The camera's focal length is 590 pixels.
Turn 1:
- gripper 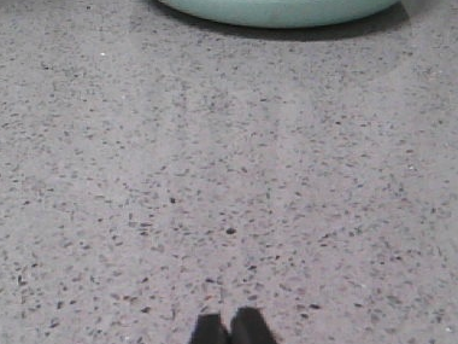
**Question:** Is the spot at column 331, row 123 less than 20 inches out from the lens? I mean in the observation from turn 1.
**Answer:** yes

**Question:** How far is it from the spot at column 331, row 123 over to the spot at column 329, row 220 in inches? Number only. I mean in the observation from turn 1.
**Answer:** 2.7

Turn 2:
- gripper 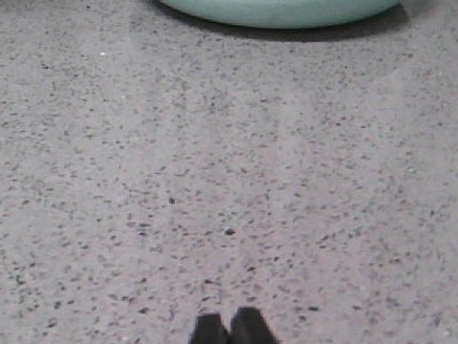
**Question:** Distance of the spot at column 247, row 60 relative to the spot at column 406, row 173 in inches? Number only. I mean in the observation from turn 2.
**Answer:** 4.7

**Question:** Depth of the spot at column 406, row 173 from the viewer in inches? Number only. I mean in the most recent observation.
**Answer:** 9.4

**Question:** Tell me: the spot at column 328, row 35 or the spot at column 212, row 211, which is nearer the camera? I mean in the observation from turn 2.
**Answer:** spot at column 212, row 211

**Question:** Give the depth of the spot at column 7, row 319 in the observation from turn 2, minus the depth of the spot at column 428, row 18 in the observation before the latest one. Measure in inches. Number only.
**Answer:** -7.9

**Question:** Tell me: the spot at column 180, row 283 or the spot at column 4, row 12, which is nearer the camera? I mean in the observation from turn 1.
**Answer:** spot at column 180, row 283

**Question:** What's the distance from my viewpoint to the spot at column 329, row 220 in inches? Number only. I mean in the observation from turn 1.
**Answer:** 8.4

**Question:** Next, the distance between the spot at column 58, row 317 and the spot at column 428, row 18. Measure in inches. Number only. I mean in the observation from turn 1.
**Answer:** 11.8

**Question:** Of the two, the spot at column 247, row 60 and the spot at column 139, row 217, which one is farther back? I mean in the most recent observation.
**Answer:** spot at column 247, row 60

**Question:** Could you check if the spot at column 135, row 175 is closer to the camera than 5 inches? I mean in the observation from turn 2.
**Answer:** no

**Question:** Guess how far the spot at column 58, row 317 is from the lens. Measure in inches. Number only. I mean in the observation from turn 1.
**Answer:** 6.8

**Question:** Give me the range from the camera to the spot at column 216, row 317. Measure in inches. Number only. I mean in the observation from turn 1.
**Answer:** 4.3

